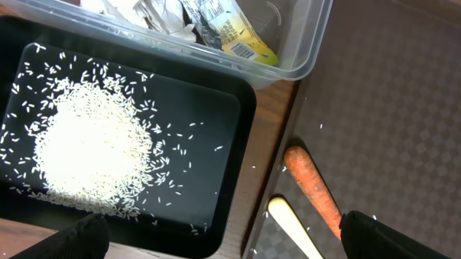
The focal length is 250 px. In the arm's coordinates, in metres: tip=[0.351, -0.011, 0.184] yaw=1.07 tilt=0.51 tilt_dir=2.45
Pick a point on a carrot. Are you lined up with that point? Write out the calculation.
Carrot: at (300, 164)
Going straight down, the gripper lands at: (204, 173)
Offset right in the image ≈ 0.104 m
Offset up in the image ≈ 0.011 m
Image right, in the arm's axes = (cos(yaw), sin(yaw)) = (cos(1.07), sin(1.07)) = (0.480, 0.877)
Image up, in the arm's axes = (-sin(yaw), cos(yaw)) = (-0.877, 0.480)
Move = offset right × image right + offset up × image up = 0.104 × (0.480, 0.877) + 0.011 × (-0.877, 0.480) = (0.040, 0.096) m
New position = tip + move = (0.351, -0.011) + (0.040, 0.096) = (0.391, 0.085) m
Distance to move = √(0.040² + 0.096²) = 0.104 m
Lined up (within 0.02 m)? 0.104 ≥ 0.02, so no
